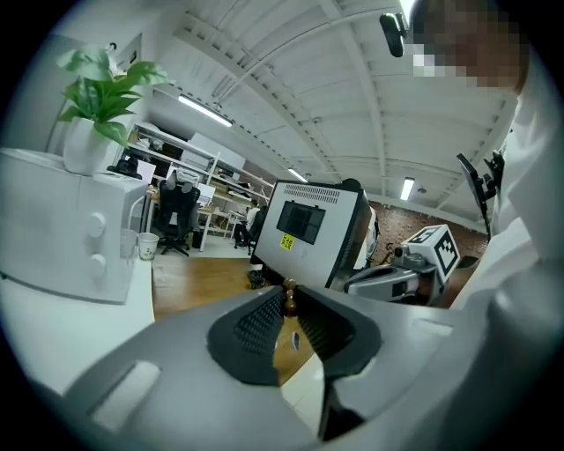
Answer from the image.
How far is the spoon at (x=288, y=298) from where the picture was taken?
Roughly 0.3 feet from the viewpoint.

Depth reading at the point at (x=200, y=189)?
Maybe 7.1 feet.

The point at (x=308, y=269) nearer to the lens than the point at (x=382, y=190)? Answer yes or no.
Yes.

